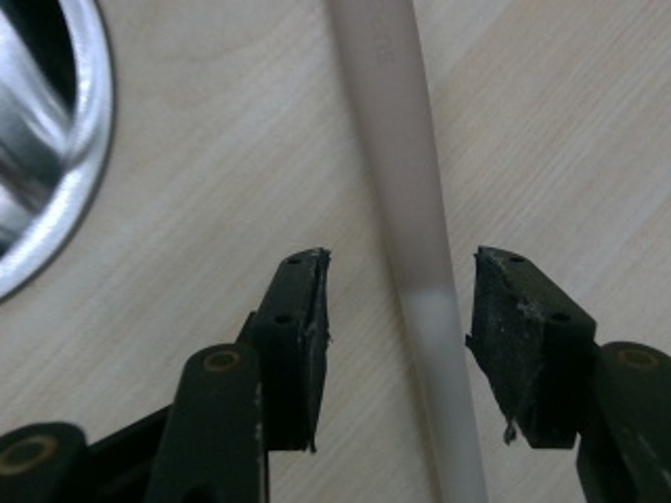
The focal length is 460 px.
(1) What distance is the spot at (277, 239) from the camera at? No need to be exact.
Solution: About 14 centimeters from the camera.
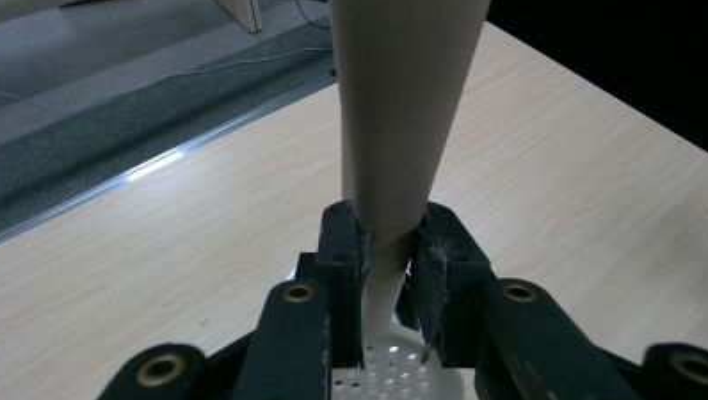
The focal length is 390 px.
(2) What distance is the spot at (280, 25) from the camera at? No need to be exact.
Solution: About 176 centimeters from the camera.
